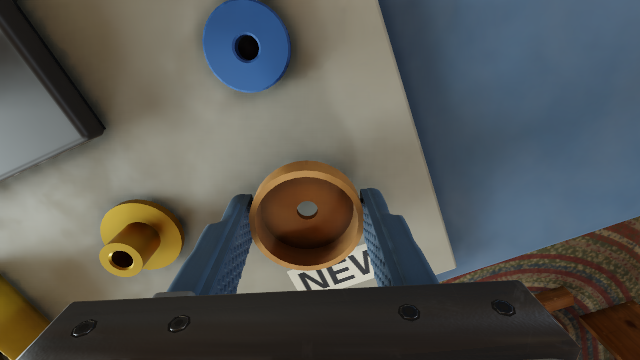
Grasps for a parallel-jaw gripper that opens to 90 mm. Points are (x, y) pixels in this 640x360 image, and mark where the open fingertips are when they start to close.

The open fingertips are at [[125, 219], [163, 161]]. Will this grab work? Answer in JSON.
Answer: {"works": false, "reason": "finger_hits_object"}

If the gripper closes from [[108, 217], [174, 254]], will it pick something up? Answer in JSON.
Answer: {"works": true}

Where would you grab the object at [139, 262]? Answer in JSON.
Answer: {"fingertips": [[91, 207], [188, 263]]}

